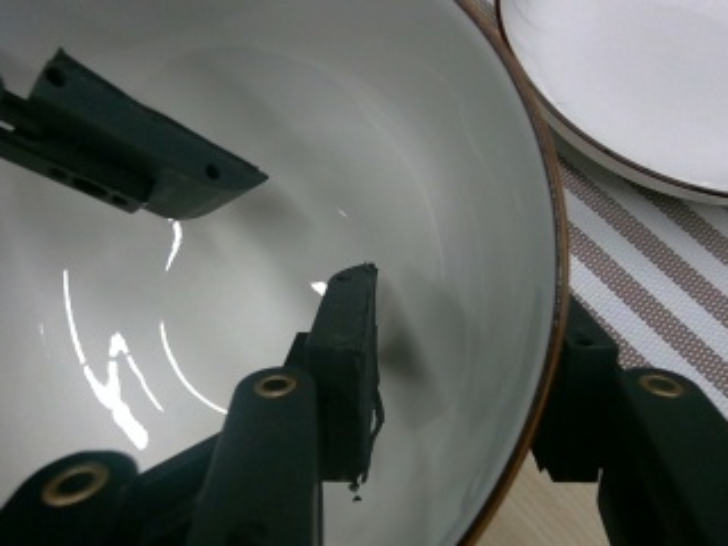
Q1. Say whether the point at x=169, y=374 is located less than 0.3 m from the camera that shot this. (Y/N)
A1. Y

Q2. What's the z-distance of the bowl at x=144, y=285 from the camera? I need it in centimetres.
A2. around 18.2 cm

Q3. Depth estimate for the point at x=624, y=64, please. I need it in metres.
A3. around 0.226 m

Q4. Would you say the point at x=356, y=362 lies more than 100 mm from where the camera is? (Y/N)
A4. N

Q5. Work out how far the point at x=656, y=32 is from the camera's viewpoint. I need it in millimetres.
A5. around 234 mm

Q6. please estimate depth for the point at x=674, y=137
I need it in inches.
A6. around 8.2 in

